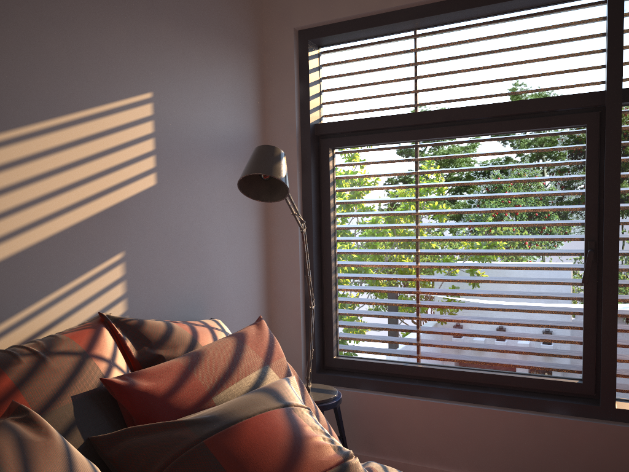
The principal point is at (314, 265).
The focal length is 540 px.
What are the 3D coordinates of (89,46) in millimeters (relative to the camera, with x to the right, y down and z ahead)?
(-806, -788, 1952)

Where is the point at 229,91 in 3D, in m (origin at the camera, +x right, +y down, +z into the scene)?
(-0.42, -0.87, 2.71)

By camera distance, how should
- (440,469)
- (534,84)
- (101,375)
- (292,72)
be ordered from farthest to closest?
1. (292,72)
2. (440,469)
3. (534,84)
4. (101,375)

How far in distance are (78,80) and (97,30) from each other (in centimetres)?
22

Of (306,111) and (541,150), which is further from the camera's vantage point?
(306,111)

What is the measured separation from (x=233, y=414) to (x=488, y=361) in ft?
5.58

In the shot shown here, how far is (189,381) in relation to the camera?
5.35 ft

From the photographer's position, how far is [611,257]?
235 centimetres

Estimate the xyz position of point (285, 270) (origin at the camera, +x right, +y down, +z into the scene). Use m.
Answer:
(-0.16, 0.02, 3.03)

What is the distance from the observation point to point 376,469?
1812mm

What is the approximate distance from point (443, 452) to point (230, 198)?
1.65 metres

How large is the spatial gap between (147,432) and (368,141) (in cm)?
198

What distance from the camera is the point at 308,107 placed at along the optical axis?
9.67 ft

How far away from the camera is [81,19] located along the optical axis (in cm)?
192

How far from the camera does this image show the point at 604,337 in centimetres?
239

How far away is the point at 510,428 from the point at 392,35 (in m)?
2.05

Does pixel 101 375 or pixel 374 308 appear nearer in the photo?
pixel 101 375

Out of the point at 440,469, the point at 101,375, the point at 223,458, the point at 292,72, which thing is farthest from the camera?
the point at 292,72

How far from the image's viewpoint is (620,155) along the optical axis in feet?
7.57

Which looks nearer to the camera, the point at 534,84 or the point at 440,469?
the point at 534,84

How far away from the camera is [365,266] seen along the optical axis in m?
3.00

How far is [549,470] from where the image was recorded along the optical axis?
2.49 meters

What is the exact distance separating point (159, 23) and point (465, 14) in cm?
142
